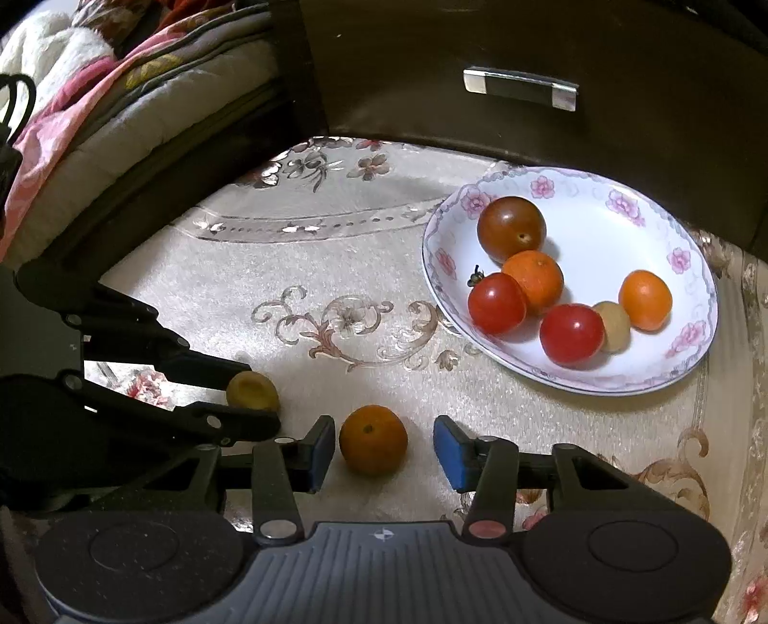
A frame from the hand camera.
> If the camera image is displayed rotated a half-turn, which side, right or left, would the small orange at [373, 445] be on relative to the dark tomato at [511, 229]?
right
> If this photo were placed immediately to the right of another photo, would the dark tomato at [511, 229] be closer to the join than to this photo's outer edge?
no
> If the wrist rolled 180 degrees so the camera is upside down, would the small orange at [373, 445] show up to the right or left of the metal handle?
right
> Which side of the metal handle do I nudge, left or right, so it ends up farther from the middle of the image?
left
